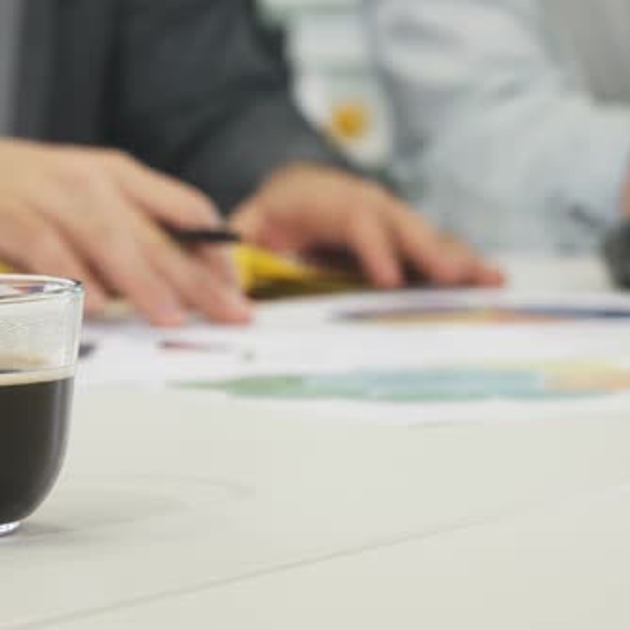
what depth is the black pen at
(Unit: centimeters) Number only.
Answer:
107.1
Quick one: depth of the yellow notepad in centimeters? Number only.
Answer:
122.3
